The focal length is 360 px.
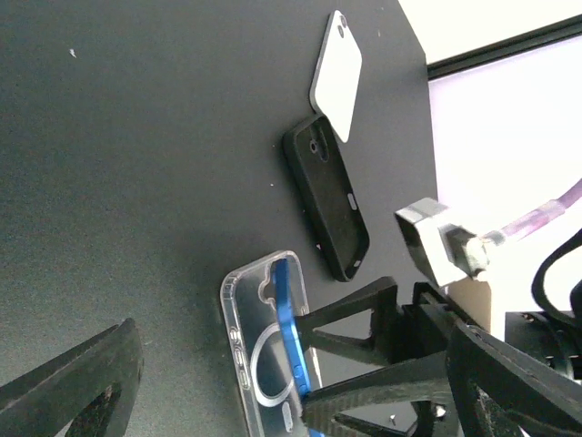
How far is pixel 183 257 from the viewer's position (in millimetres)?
196

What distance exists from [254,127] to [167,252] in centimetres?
11.6

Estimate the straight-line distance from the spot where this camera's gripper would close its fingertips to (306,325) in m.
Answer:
0.155

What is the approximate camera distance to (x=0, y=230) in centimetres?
13.0

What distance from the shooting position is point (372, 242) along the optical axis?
0.422m

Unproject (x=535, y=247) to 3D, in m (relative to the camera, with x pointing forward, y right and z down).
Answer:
(0.694, 0.477, 0.050)

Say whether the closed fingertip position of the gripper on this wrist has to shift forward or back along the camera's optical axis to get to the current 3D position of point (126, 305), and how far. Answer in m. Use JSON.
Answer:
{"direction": "forward", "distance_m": 0.071}

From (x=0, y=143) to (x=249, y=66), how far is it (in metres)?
0.173

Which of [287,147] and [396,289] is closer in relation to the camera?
[396,289]

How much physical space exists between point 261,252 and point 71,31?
16.2 centimetres

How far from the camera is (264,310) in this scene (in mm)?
248

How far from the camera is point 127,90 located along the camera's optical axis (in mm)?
178

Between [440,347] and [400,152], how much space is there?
411 mm

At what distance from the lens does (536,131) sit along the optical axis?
2.364ft

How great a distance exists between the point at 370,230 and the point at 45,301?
33.9cm

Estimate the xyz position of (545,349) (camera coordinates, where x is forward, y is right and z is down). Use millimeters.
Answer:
(198, 142, 71)

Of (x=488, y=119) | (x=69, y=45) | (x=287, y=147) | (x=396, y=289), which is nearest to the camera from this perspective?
(x=69, y=45)

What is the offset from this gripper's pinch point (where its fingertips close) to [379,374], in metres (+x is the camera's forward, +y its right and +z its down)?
(0.078, 0.042, 0.041)

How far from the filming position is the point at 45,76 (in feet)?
0.484

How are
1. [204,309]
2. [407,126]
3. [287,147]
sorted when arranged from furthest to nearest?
[407,126], [287,147], [204,309]

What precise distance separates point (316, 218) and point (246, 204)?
0.262ft

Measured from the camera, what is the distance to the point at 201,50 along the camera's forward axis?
0.223 meters

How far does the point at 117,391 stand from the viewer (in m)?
0.084

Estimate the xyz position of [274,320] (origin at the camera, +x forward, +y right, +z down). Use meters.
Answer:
(0.256, -0.013, 0.071)

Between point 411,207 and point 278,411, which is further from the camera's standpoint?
point 278,411

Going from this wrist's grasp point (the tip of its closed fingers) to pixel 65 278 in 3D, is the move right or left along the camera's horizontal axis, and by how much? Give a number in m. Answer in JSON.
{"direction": "left", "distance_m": 0.094}

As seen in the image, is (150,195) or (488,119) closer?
(150,195)
